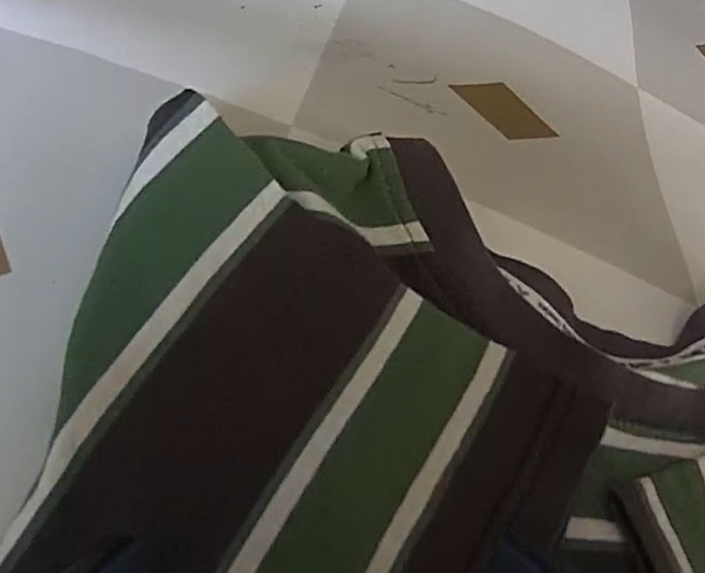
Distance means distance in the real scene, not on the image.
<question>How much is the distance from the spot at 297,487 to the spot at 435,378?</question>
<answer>Approximately 5.4 cm.</answer>
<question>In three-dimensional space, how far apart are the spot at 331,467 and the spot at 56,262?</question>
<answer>Approximately 9.7 cm.</answer>
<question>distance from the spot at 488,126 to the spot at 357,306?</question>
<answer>Approximately 15.4 cm.</answer>
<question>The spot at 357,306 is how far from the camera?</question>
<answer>Approximately 22.6 cm.</answer>
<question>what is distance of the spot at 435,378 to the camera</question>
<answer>Approximately 22.4 cm.</answer>
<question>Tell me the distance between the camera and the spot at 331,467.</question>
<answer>Approximately 19.9 cm.</answer>
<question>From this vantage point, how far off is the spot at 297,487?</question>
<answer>Approximately 19.3 cm.</answer>
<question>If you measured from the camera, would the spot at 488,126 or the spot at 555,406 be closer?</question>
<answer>The spot at 555,406.</answer>
